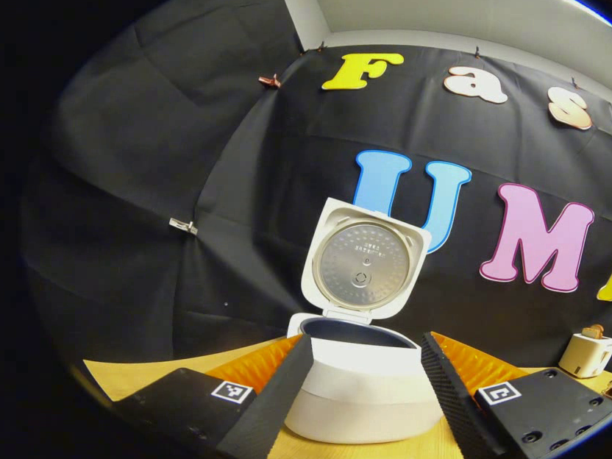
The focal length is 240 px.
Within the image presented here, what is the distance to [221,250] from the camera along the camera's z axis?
0.761m

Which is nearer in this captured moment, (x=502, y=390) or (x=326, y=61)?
(x=502, y=390)

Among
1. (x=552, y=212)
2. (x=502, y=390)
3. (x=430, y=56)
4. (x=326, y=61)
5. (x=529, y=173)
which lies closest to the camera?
(x=502, y=390)

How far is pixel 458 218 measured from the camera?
523 millimetres

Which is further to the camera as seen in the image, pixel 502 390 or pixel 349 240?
pixel 349 240

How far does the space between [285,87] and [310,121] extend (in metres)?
0.327

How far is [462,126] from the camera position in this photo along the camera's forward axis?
0.544m

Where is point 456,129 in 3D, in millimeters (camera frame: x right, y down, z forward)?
(438, -363, 552)

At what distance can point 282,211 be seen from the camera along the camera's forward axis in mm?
772

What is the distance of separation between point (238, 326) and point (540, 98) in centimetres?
144.3

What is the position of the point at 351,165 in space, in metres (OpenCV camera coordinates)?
(0.130, -0.223, 0.681)

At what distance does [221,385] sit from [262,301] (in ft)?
2.420

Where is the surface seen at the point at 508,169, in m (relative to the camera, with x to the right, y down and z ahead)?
(0.553, -0.203, 0.458)

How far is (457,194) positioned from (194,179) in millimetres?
793

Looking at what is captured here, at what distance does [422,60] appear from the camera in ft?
2.173

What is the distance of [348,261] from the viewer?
18.49 inches

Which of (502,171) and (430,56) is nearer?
(502,171)

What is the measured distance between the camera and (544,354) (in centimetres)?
34.0

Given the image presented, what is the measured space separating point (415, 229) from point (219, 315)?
2.256 feet

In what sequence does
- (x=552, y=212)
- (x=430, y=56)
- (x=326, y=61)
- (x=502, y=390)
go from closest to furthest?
(x=502, y=390)
(x=552, y=212)
(x=430, y=56)
(x=326, y=61)

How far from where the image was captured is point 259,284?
778 mm

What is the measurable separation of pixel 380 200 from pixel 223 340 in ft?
2.430

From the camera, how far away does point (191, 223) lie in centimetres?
67.2
